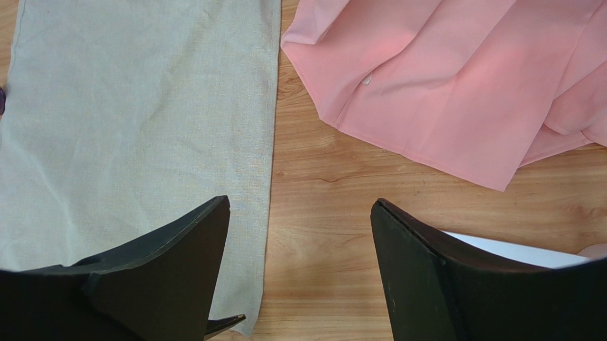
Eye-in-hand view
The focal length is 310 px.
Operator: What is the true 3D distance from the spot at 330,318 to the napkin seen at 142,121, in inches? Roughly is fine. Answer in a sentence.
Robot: The distance of the spot at 330,318 from the napkin seen at 142,121 is about 14 inches.
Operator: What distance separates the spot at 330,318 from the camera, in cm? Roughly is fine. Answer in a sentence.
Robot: The camera sees the spot at 330,318 at a depth of 33 centimetres.
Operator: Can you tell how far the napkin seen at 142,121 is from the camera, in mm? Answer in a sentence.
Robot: The napkin seen at 142,121 lies at roughly 424 millimetres from the camera.
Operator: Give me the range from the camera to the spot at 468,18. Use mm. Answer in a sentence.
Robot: The estimated depth of the spot at 468,18 from the camera is 243 millimetres.
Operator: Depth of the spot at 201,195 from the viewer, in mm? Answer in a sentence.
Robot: The z-distance from the camera to the spot at 201,195 is 387 millimetres.
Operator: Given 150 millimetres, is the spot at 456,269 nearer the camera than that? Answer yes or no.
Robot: Yes.
